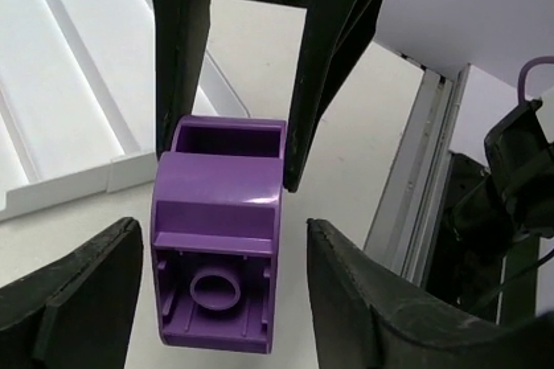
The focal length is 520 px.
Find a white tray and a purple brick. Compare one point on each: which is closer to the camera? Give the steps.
White tray: at (41, 123), depth ≈ 42.8 cm
Purple brick: at (220, 176), depth ≈ 13.3 cm
Depths: 13.3 < 42.8
Answer: purple brick
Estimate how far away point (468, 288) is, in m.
0.463
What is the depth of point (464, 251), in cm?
48.5
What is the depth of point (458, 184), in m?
0.538
